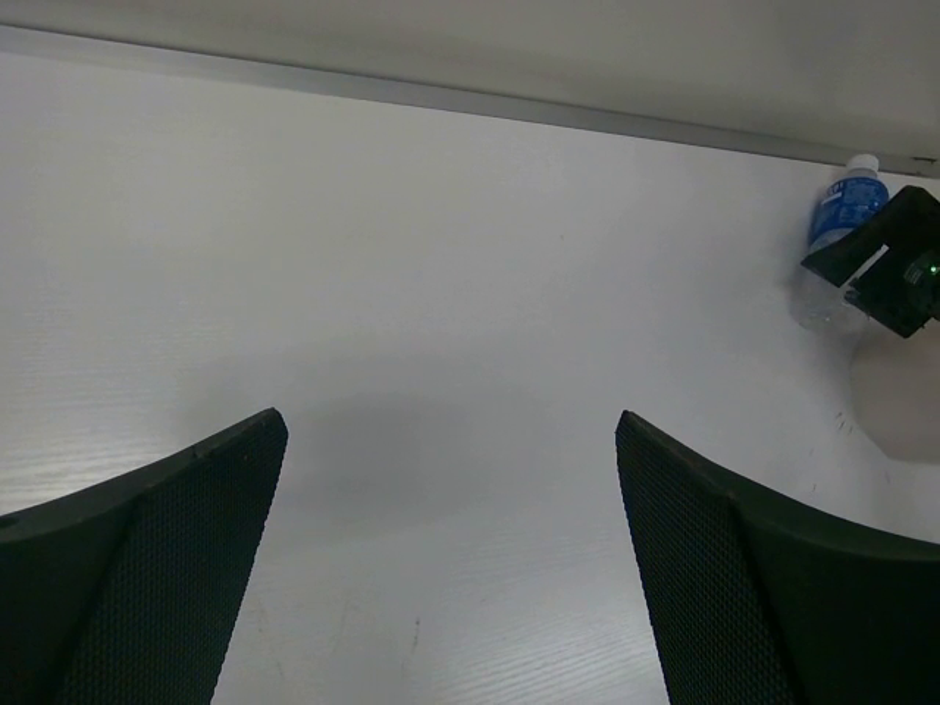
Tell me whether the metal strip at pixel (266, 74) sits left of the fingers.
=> yep
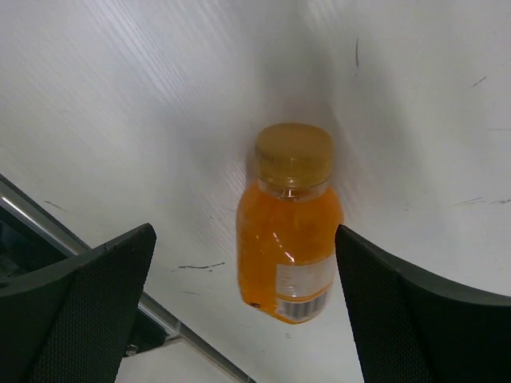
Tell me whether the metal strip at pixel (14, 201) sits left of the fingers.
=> yep
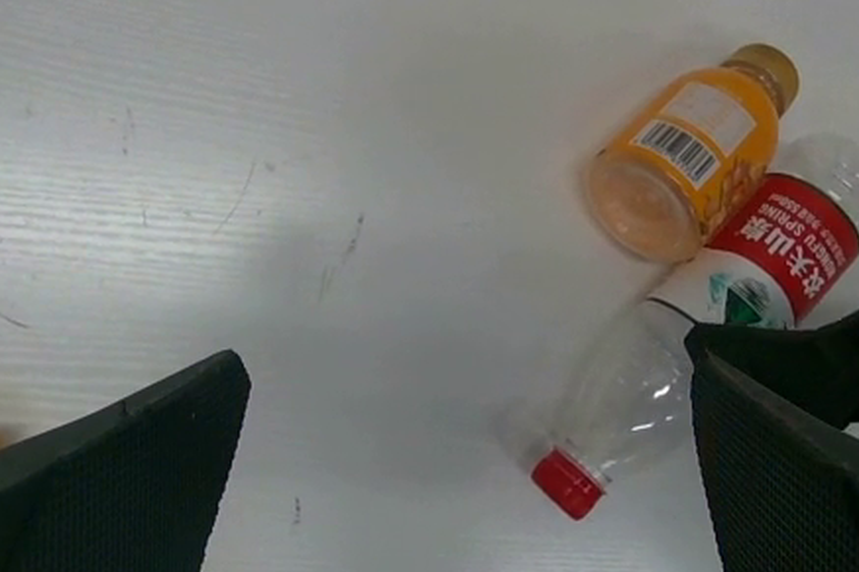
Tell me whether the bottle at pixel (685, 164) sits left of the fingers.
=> nope
